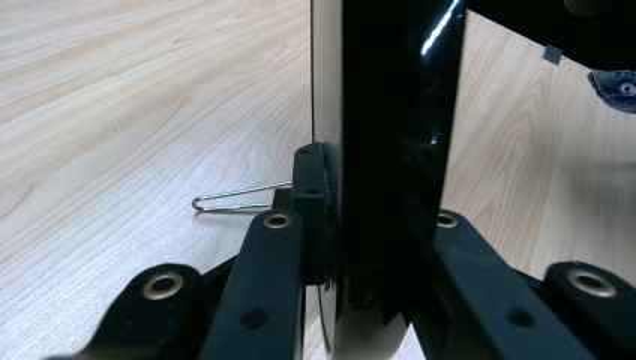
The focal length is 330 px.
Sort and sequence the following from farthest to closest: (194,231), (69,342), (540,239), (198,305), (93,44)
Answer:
1. (93,44)
2. (540,239)
3. (194,231)
4. (69,342)
5. (198,305)

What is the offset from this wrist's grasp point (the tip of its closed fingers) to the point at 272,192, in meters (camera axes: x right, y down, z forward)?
(-0.035, 0.013, 0.108)

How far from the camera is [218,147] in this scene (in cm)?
22.9

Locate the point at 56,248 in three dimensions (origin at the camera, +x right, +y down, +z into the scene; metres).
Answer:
(-0.136, 0.036, 0.168)

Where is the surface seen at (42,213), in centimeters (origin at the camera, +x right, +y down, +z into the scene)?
(-15.1, 1.8, 17.7)

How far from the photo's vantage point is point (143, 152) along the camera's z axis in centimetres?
21.4

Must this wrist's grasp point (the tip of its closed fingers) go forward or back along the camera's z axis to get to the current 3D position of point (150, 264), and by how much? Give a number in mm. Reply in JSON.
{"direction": "forward", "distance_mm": 66}

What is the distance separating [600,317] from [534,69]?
435 millimetres

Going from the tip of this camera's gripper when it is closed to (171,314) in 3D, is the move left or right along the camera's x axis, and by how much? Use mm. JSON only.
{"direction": "left", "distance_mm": 29}

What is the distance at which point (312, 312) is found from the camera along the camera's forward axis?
0.578 ft

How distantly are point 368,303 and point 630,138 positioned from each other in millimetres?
432

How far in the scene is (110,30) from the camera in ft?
0.92

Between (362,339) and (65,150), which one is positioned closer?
(362,339)

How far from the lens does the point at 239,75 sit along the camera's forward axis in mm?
279

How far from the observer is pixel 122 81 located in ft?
0.81

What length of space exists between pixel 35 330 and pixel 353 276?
16.5 cm

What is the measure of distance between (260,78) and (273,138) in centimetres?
7.0

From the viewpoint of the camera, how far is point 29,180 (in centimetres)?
18.7

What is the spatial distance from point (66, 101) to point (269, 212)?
0.23 m

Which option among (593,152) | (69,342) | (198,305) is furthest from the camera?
(593,152)

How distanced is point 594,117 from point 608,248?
185mm

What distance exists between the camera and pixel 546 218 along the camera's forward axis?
0.826 ft

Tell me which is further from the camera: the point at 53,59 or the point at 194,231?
the point at 53,59

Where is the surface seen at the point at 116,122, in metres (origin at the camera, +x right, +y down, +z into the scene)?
(-0.140, -0.040, 0.224)

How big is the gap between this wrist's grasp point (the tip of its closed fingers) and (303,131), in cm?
15.2

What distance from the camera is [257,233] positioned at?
0.247ft

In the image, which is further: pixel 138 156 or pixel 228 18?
pixel 228 18
